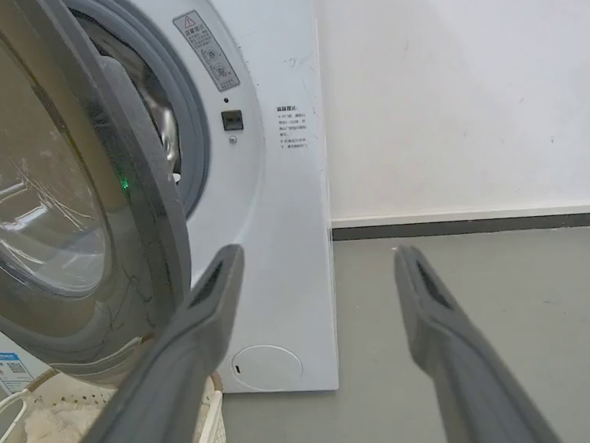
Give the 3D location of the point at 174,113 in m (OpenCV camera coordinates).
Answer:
(-0.138, -0.124, 0.443)

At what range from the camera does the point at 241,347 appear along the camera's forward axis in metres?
0.58

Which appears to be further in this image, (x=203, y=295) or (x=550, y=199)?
(x=550, y=199)

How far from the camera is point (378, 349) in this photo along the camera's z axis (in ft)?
2.38

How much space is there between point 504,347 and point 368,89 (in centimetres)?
61.7

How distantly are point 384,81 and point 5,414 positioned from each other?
105.2 centimetres

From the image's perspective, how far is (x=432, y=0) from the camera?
2.583 ft

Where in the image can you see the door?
[143,160]

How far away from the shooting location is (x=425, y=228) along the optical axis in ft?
3.35

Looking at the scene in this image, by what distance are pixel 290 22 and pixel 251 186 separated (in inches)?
7.36

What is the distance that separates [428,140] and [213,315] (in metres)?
0.93

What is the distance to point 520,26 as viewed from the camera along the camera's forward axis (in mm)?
796

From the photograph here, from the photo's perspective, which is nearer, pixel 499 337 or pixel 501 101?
pixel 499 337

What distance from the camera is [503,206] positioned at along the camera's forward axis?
3.220ft

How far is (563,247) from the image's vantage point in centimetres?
93.2

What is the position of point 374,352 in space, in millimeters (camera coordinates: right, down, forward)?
(154, 254, 719)

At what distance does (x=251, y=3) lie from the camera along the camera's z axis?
1.189 ft

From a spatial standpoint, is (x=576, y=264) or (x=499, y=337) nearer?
(x=499, y=337)

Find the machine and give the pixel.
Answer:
[282, 231]
